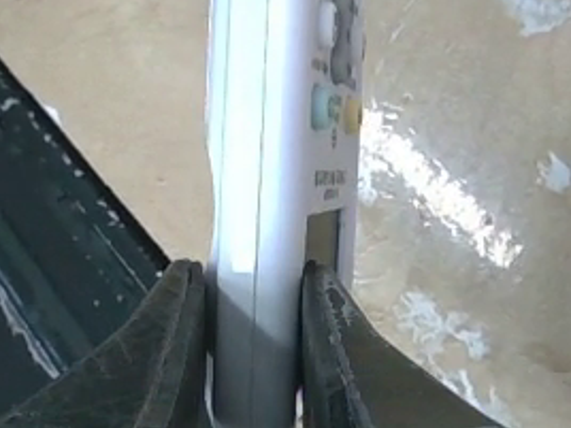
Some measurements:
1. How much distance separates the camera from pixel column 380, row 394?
About 9 centimeters from the camera.
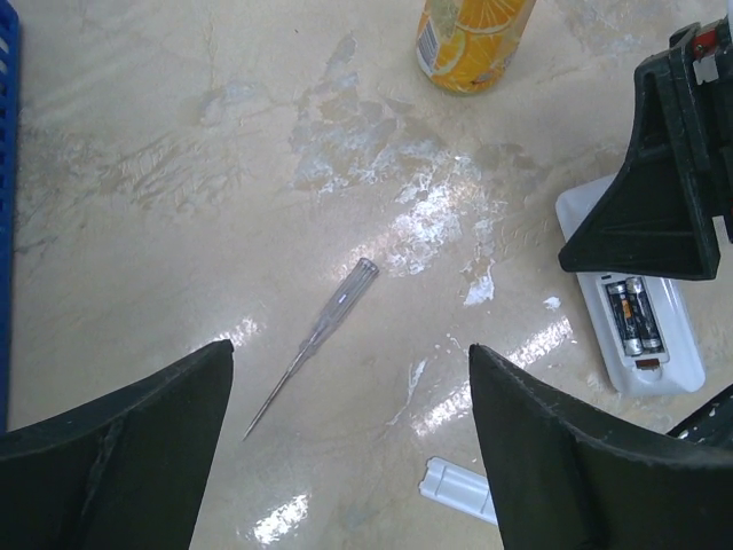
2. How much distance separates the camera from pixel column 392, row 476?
About 27 centimeters from the camera.
